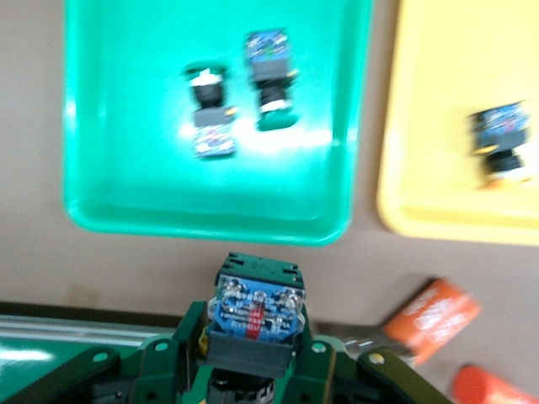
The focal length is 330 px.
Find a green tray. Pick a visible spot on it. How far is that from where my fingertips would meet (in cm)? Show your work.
Where the fingertips would meet: pixel (250, 321), depth: about 16.4 cm
Green tray: pixel (137, 180), depth: about 30.5 cm
Ahead = object depth - fingertip depth = 30.5 - 16.4 = 14.1 cm
Right of the fingertips: about -11.5 cm
Down from the fingertips: about -8.1 cm
Distance = sqrt(ahead^2 + right^2 + down^2) = sqrt(14.1^2 + (-11.5)^2 + (-8.1)^2) = 19.9 cm
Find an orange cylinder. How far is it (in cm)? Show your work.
Location: (442, 309)
Edge pixels: (404, 344), (462, 291)
Apparent size = sqrt((462 - 404)^2 + (344 - 291)^2) = 79 px
Physical size: about 7.6 cm
Distance = focal length * physical size / apparent size = 330 * 7.6 / 79 = 31.7 cm
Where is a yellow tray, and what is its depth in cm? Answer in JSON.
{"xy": [466, 59], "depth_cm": 31.1}
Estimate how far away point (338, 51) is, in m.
0.301
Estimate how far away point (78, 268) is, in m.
0.312
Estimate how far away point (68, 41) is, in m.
0.261
